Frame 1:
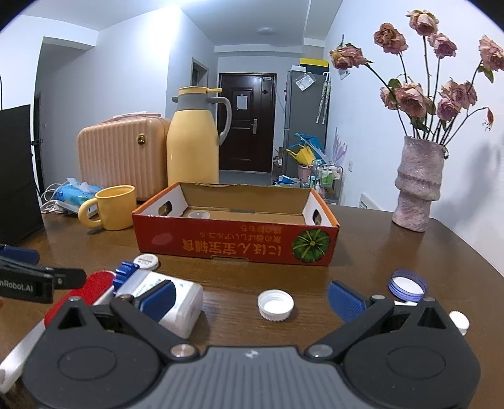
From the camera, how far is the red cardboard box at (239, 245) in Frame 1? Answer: 35 cm
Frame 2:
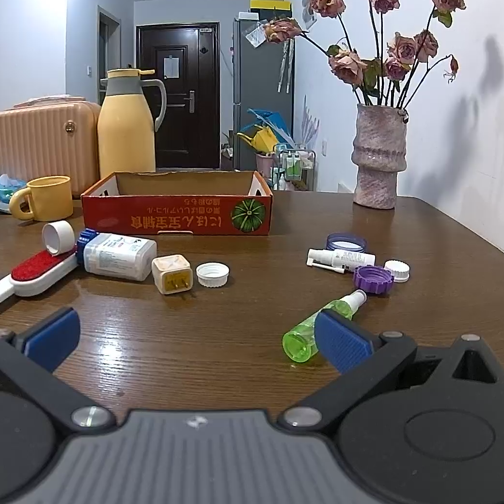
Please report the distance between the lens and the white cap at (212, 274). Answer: 45 cm
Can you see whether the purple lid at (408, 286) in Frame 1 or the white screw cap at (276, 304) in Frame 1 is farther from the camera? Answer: the purple lid
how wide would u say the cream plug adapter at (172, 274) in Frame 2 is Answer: 5 cm
